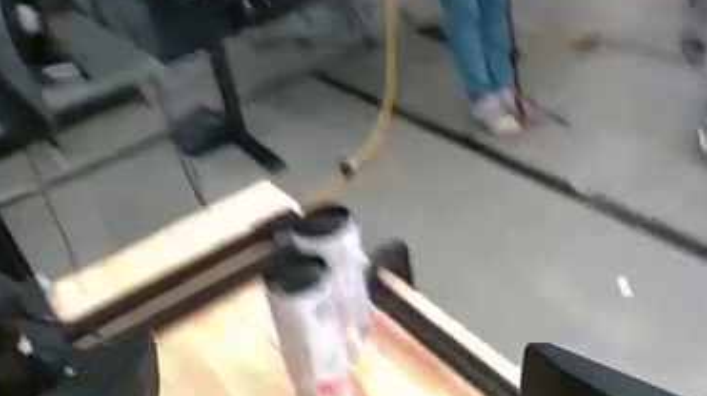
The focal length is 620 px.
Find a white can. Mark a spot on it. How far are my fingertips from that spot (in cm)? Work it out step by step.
Where the fingertips would meet: pixel (357, 363), depth ≈ 10.9 cm
White can: pixel (300, 286), depth ≈ 48.8 cm
Ahead = object depth - fingertip depth = 48.8 - 10.9 = 37.9 cm
Right of the fingertips ≈ -0.9 cm
Down from the fingertips ≈ 0.4 cm
Straight-line distance = sqrt(ahead^2 + right^2 + down^2) = sqrt(37.9^2 + (-0.9)^2 + 0.4^2) = 37.9 cm
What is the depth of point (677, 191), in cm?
203.1
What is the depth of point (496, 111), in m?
2.462
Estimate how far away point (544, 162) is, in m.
2.291
